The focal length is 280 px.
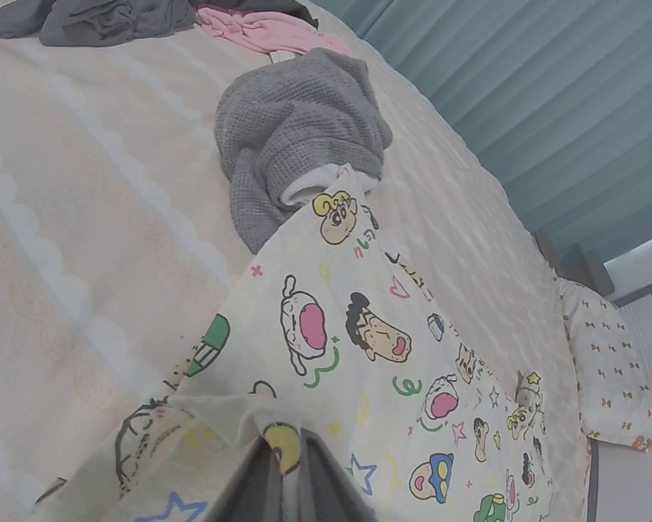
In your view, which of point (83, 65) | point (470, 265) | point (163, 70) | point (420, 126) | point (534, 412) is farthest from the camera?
point (420, 126)

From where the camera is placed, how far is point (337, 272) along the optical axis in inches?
8.16

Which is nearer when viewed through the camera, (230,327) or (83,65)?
(230,327)

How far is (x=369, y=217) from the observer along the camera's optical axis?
0.24 meters

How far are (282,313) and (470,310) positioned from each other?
0.915 ft

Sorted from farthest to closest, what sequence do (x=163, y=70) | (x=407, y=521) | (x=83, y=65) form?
(x=163, y=70)
(x=83, y=65)
(x=407, y=521)

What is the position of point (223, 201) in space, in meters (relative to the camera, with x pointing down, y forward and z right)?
(-0.045, 0.194, -0.073)

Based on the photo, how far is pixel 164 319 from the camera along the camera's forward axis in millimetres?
132

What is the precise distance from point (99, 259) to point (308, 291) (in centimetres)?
12.9

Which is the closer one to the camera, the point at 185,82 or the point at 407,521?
the point at 407,521

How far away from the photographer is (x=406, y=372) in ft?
0.64

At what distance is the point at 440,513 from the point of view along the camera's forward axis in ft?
0.54

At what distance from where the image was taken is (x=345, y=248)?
0.22 metres

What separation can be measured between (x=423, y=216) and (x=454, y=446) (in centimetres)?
28.6

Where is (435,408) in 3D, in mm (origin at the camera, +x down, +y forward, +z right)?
(113, 199, 89)

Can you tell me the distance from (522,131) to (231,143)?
57.52 inches

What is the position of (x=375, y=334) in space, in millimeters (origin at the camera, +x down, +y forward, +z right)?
(53, 201, 37)

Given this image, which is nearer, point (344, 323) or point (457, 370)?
point (344, 323)

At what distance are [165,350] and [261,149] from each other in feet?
0.48

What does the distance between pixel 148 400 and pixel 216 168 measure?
17.1cm

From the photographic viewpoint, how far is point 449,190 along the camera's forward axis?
1.743 feet

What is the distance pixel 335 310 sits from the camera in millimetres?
193

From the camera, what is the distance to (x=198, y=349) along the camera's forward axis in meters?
0.13
